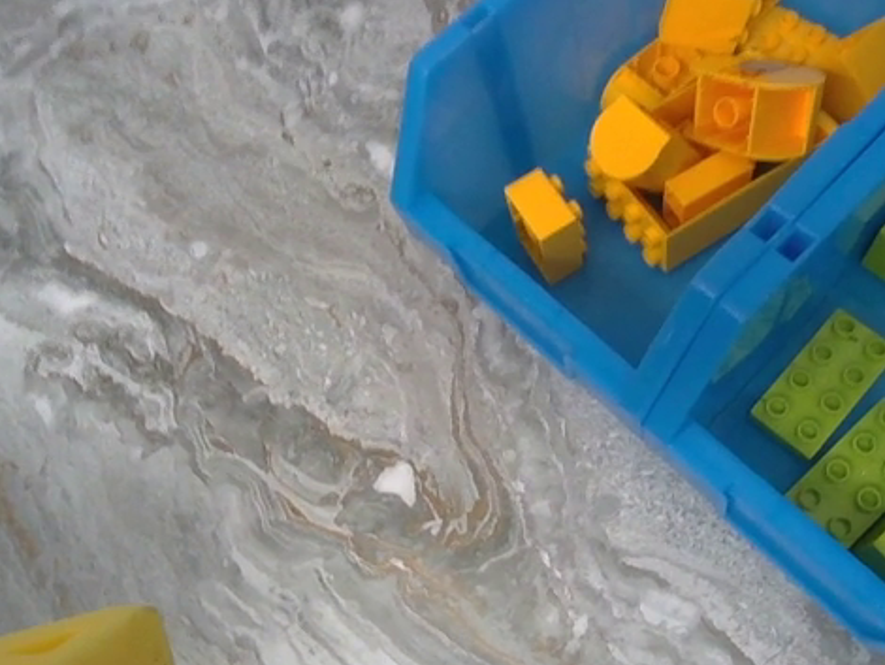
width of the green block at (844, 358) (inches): 1.2
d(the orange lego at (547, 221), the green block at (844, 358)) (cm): 14.2
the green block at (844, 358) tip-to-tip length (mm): 63
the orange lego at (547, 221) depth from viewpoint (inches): 12.6
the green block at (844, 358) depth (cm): 31.9
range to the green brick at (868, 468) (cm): 30.2
